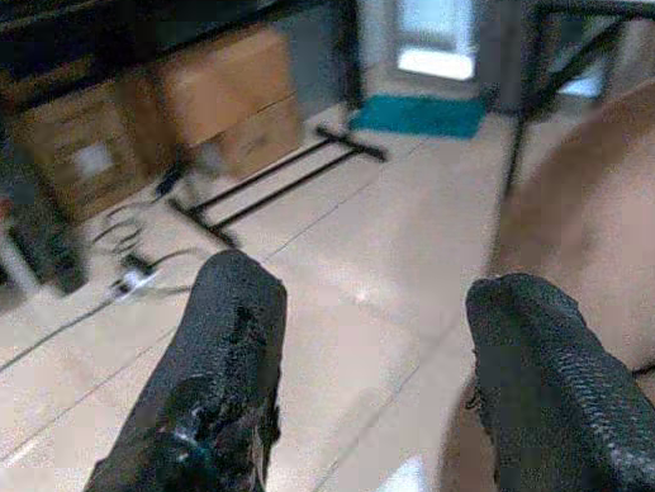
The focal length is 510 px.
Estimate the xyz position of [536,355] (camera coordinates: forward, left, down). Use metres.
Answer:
(0.071, -0.029, 0.015)

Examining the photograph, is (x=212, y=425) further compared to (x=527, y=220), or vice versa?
(x=527, y=220)

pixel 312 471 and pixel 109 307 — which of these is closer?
pixel 312 471

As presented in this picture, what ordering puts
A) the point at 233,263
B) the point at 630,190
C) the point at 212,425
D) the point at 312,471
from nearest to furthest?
the point at 212,425
the point at 233,263
the point at 630,190
the point at 312,471

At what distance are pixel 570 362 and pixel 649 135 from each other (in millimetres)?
548

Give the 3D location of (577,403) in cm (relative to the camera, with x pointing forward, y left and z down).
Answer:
(6.1, -3.0, 1.9)

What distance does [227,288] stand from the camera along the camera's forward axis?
7.8cm

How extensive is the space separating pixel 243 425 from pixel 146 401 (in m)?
0.012

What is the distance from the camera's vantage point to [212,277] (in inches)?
3.15

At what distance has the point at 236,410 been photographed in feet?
0.203

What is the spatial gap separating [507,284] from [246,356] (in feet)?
0.165

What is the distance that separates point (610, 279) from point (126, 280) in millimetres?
1121

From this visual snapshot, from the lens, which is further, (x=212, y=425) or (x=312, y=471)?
(x=312, y=471)

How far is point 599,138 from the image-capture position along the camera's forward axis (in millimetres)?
531

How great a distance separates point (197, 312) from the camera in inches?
2.83

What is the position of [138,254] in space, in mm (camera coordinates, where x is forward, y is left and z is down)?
(1450, 530, 23)

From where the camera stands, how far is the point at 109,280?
54.42 inches

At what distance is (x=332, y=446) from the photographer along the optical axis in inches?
37.87

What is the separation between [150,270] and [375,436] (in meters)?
0.711

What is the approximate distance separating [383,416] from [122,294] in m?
0.724

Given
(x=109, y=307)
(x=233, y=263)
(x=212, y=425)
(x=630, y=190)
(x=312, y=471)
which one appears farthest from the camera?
(x=109, y=307)

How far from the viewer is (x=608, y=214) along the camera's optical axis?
1.651 ft

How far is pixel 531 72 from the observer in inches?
33.83
